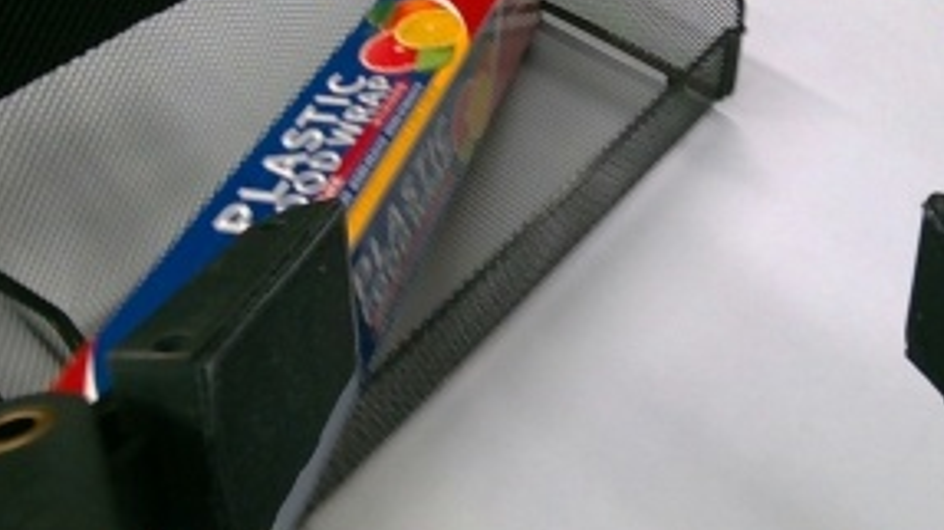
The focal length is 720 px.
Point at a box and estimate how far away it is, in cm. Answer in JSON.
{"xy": [370, 139], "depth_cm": 24.6}
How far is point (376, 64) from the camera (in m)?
0.277
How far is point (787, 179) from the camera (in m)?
0.343
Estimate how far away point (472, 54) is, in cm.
29.4
